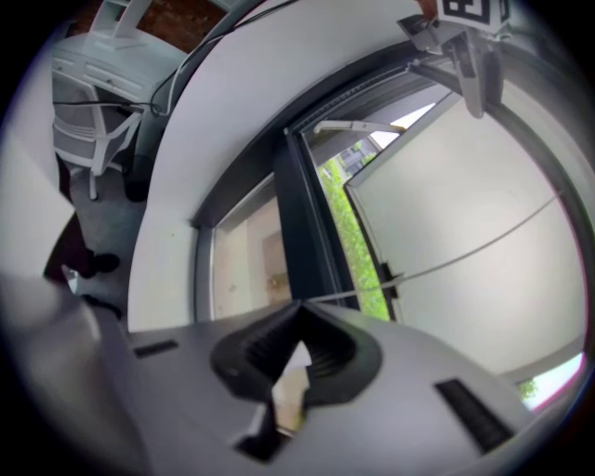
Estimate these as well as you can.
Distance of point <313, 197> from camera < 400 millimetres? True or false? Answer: true
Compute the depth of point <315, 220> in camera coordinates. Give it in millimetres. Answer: approx. 204 millimetres
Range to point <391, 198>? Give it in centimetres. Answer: approx. 42.1 centimetres
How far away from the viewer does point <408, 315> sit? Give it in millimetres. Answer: approx. 322 millimetres
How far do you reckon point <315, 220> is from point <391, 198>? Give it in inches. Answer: approx. 14.9 inches
